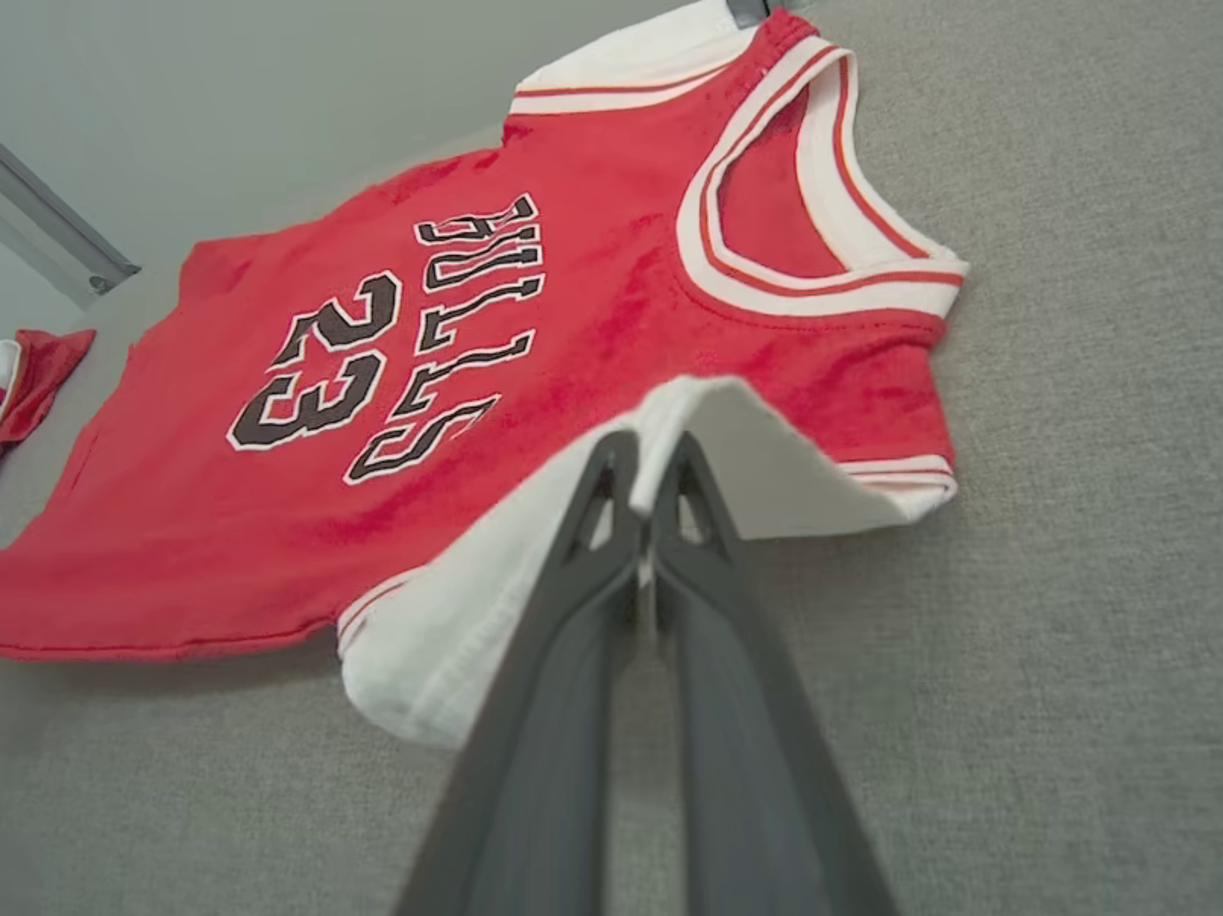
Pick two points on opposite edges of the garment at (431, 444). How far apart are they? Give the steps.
Physical size ≈ 35.5 cm
Edges: (17, 656), (890, 211)
Size in pixels = √((890 − 17)² + (656 − 211)²) = 980 px
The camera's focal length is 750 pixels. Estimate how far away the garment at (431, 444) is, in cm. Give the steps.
Distance = focal length × physical size ÷ size in pixels = 750 × 35.5 ÷ 980 = 27.2 cm
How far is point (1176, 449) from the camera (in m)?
0.175
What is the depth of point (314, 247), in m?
0.429
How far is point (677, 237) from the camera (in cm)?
29.1
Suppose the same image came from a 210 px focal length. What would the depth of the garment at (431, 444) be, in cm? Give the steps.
Distance = focal length × physical size ÷ size in pixels = 210 × 35.5 ÷ 980 = 7.6 cm
